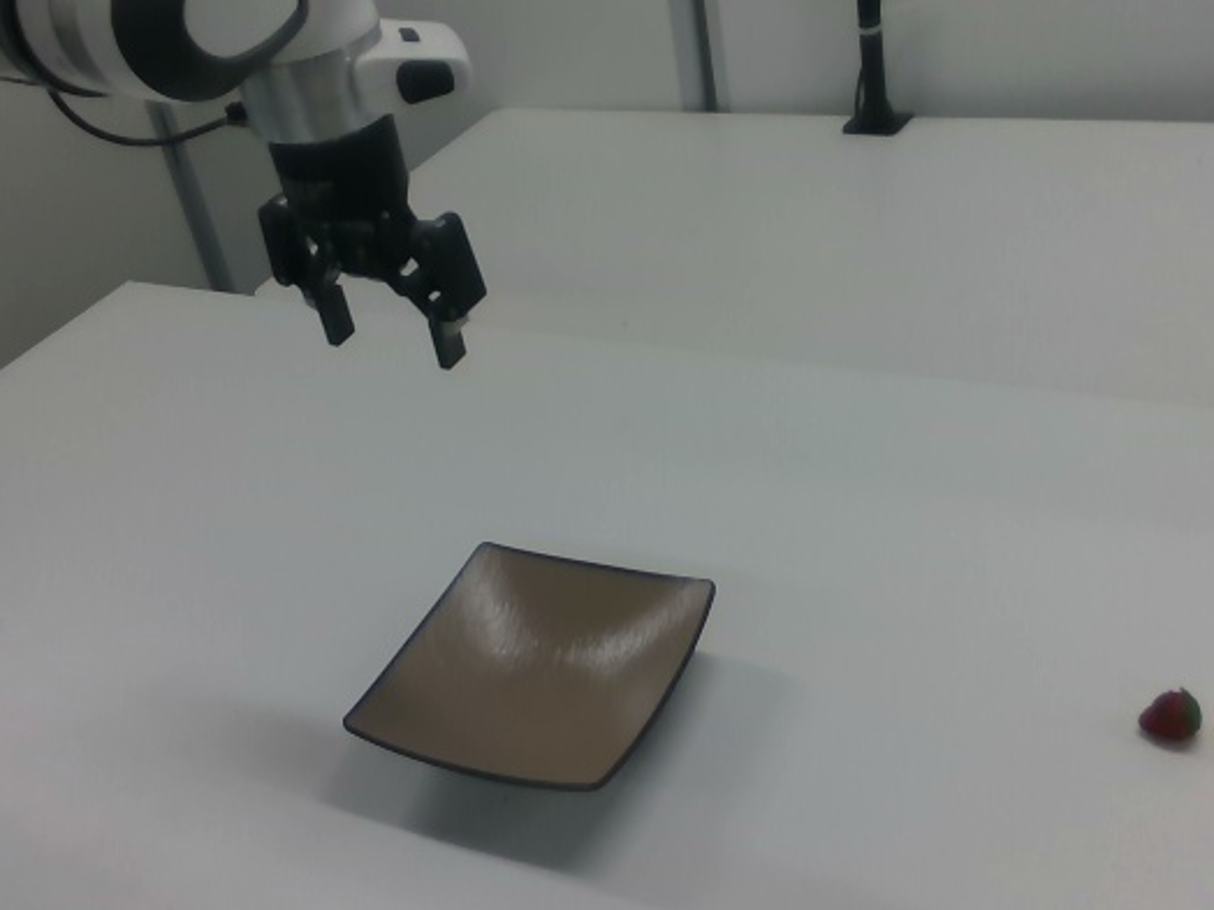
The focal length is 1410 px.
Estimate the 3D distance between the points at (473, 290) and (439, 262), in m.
0.04
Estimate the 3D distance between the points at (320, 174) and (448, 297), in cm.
10.4
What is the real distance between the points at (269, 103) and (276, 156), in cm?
4.3
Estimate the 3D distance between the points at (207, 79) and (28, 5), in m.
0.09
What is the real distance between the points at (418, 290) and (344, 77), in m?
0.14
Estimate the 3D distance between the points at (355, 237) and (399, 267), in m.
0.03
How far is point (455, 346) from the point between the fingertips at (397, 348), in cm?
5.9
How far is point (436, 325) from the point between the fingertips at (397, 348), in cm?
6.0
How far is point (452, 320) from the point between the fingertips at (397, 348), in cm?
6.5
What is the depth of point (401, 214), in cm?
83.6
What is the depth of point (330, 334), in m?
0.93
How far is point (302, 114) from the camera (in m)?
0.77
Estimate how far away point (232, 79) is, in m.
0.70
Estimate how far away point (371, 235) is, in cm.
84.5
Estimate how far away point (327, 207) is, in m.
0.81
